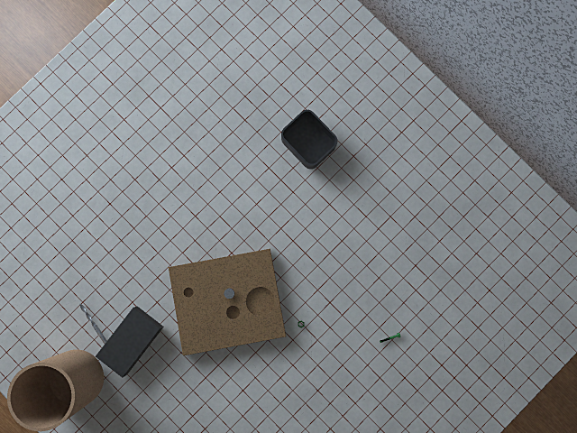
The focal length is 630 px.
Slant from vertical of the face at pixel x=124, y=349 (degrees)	90
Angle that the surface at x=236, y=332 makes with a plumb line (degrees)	90
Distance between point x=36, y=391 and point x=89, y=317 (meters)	0.12
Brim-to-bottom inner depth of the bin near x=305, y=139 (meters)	0.03
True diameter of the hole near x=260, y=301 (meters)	0.04
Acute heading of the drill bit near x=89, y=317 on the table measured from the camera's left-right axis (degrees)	55
